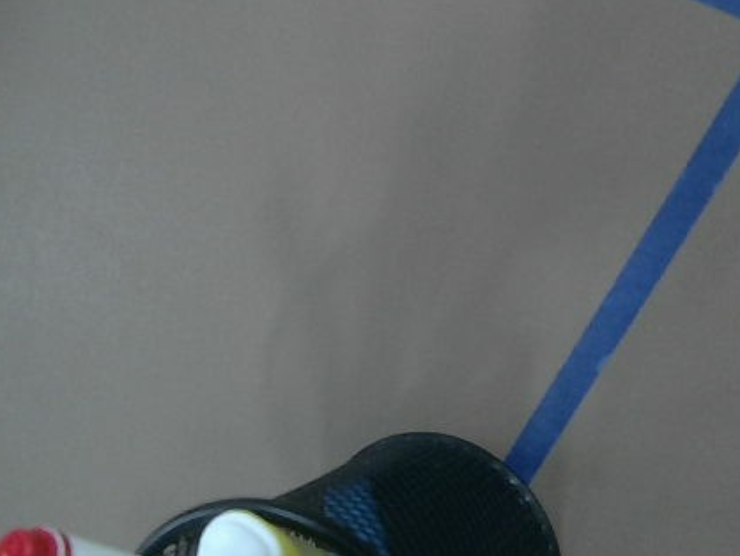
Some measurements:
[request] In this picture, how far from the camera is the spot at (x=739, y=448), in inches? Roughly is fine.
[reply] 9 in.
[request] dist the spot at (x=78, y=117) to the spot at (x=592, y=477), in inches? Roughly is fine.
[reply] 9 in.
[request] What's the depth of the spot at (x=78, y=117) in this frame, in inches? Roughly is fine.
[reply] 12 in.
[request] Find the distance between the spot at (x=631, y=312) and the camera. (Unit: inches) Roughly is fine.
[reply] 9 in.
[request] How far from the spot at (x=606, y=36) is the spot at (x=284, y=243), in inches? Roughly is fine.
[reply] 5 in.
[request] Range to the spot at (x=592, y=477), in inches? Roughly is fine.
[reply] 9 in.
[request] The spot at (x=606, y=36) or the spot at (x=284, y=243), which one's closer?
[reply] The spot at (x=606, y=36).
